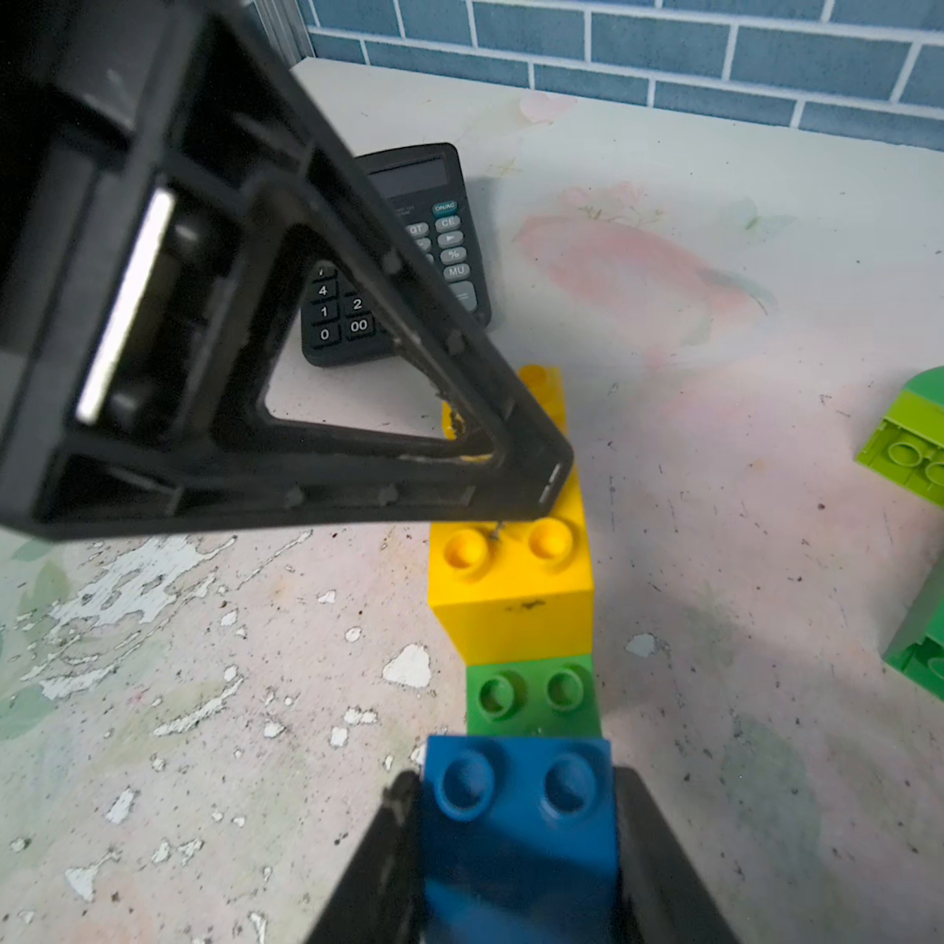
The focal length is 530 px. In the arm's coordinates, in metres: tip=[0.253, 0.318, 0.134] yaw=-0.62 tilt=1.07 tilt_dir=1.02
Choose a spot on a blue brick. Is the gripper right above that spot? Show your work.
Blue brick: pixel (518, 809)
Going straight down, the gripper lands at: (507, 793)
Gap right in the picture ~ 0.004 m
Gap up in the picture ~ -0.004 m
Picture right, in the arm's axes = (cos(yaw), sin(yaw)) = (cos(-0.62), sin(-0.62)) = (0.814, -0.581)
Picture up, in the arm's axes = (-sin(yaw), cos(yaw)) = (0.581, 0.814)
Move = gap right * picture right + gap up * picture up = 0.004 * (0.814, -0.581) + (-0.004) * (0.581, 0.814) = (0.001, -0.006) m
Goal = tip + move = (0.253, 0.318) + (0.001, -0.006) = (0.254, 0.312) m
Distance to move = sqrt(0.001**2 + (-0.006)**2) = 0.006 m
Lined up (within 0.02 m)? 0.006 < 0.02, so yes
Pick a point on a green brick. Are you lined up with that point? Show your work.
Green brick: pixel (532, 695)
Going straight down, the gripper lands at: (507, 793)
Gap right in the picture ~ 0.004 m
Gap up in the picture ~ 0.019 m
Picture right, in the arm's axes = (cos(yaw), sin(yaw)) = (cos(-0.62), sin(-0.62)) = (0.814, -0.581)
Picture up, in the arm's axes = (-sin(yaw), cos(yaw)) = (0.581, 0.814)
Move = gap right * picture right + gap up * picture up = 0.004 * (0.814, -0.581) + 0.019 * (0.581, 0.814) = (0.014, 0.013) m
Goal = tip + move = (0.253, 0.318) + (0.014, 0.013) = (0.267, 0.331) m
Distance to move = sqrt(0.014**2 + 0.013**2) = 0.019 m
Lined up (within 0.02 m)? 0.019 < 0.02, so yes
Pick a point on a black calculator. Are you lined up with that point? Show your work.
Black calculator: pixel (453, 240)
Going straight down, the gripper lands at: (507, 793)
Gap right in the picture ~ -0.050 m
Gap up in the picture ~ 0.317 m
Picture right, in the arm's axes = (cos(yaw), sin(yaw)) = (cos(-0.62), sin(-0.62)) = (0.814, -0.581)
Picture up, in the arm's axes = (-sin(yaw), cos(yaw)) = (0.581, 0.814)
Move = gap right * picture right + gap up * picture up = -0.050 * (0.814, -0.581) + 0.317 * (0.581, 0.814) = (0.143, 0.287) m
Goal = tip + move = (0.253, 0.318) + (0.143, 0.287) = (0.396, 0.605) m
Distance to move = sqrt(0.143**2 + 0.287**2) = 0.321 m
Lined up (within 0.02 m)? 0.321 >= 0.02, so no
